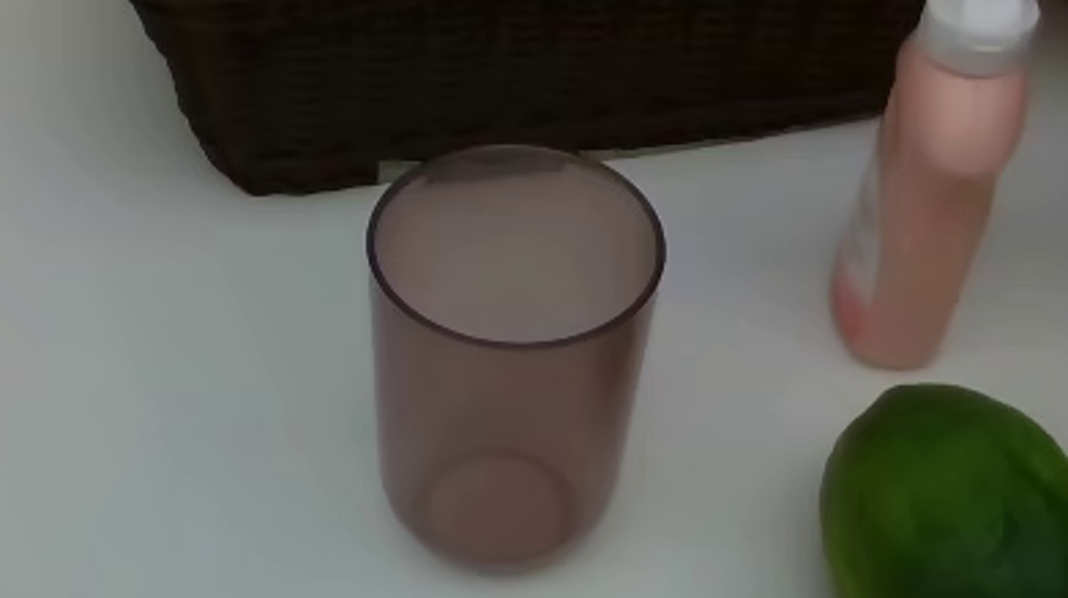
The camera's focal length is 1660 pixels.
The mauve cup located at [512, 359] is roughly 7 cm across.
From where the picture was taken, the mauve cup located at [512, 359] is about 39 cm away.
